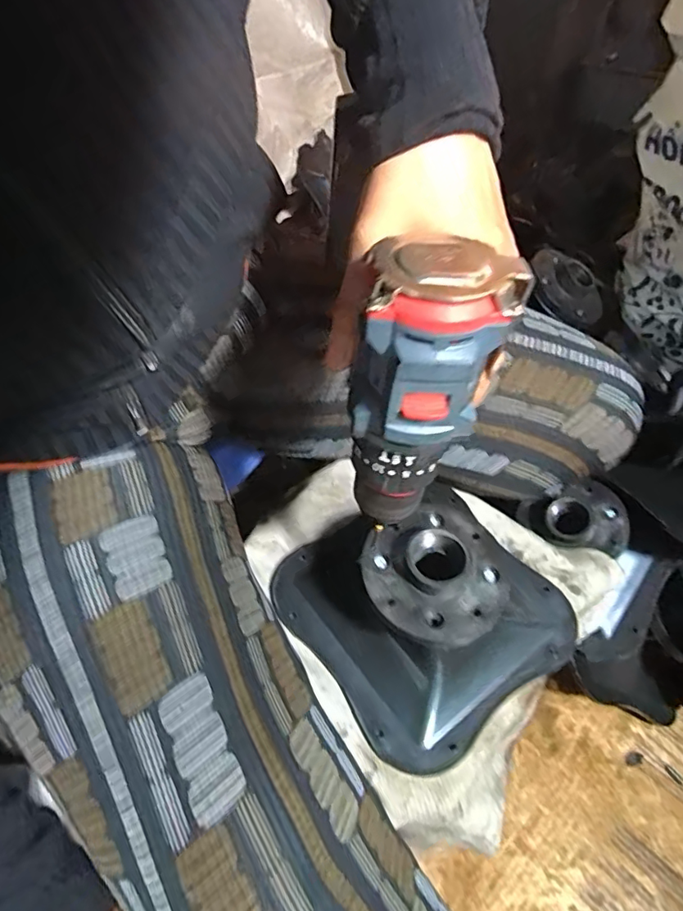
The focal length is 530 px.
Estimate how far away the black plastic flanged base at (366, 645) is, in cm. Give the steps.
Edges: (302, 546), (458, 762)
Physical size ≈ 19.2 cm
Size in the image = √((458 - 302)² + (762 - 546)²) = 266 px
Distance from the camera = focal length × physical size / size in the image = 530 × 19.2 / 266 = 38.3 cm
